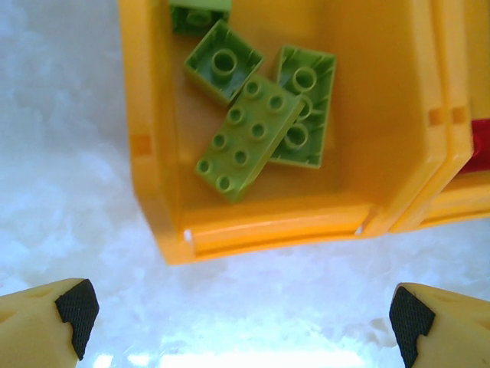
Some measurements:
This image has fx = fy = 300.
Tell me the sideways distance I'd have to cover to line up with the lime green brick at <305, 72>. A rough figure will do.
Answer:
3 centimeters to the right
Given the gripper's current pointing direction, how far ahead of the fingertips is the stray lime brick at <266, 110>? A rough figure will do.
Answer:
8 centimeters
how far r the fingers from the orange bin at <385, 147>
A rough figure will do.
Answer:
10 centimeters
